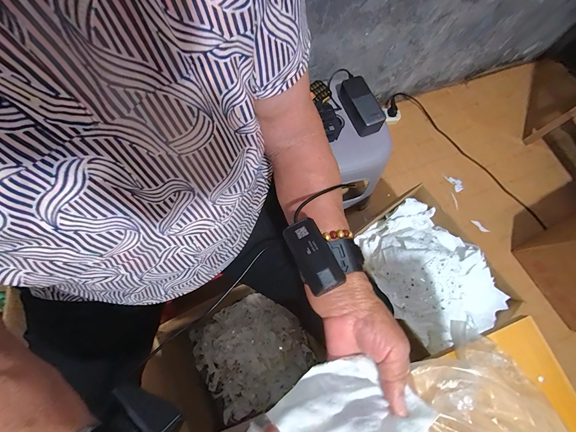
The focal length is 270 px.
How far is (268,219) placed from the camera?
0.421m

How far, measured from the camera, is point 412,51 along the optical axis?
2.609 ft

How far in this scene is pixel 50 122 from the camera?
0.147 meters

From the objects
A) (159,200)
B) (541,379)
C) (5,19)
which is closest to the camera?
(5,19)

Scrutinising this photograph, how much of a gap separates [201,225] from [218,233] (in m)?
0.040

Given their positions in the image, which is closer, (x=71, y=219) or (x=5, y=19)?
(x=5, y=19)

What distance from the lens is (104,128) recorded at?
0.534ft

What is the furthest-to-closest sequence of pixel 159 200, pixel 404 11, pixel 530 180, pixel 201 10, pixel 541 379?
1. pixel 530 180
2. pixel 404 11
3. pixel 541 379
4. pixel 159 200
5. pixel 201 10

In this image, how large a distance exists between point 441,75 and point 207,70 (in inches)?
41.55

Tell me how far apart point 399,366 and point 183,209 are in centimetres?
24.3

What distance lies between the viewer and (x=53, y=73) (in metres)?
0.134

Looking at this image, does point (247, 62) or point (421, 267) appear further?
point (421, 267)

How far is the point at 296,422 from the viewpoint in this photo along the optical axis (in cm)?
24.0

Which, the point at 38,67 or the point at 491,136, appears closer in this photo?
the point at 38,67

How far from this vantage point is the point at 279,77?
22.9cm

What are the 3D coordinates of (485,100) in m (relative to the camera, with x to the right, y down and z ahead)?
(0.732, -0.427, 0.997)

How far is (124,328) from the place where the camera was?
0.446m

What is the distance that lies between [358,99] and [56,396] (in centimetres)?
64.8

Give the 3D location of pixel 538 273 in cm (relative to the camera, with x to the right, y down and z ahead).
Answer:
(73.1, 17.0, 78.5)

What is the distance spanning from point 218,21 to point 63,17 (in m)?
0.077

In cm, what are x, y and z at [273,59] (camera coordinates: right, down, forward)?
(-1.2, -12.4, 21.3)

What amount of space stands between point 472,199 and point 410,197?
0.385 metres

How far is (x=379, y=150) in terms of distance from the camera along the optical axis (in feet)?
2.121
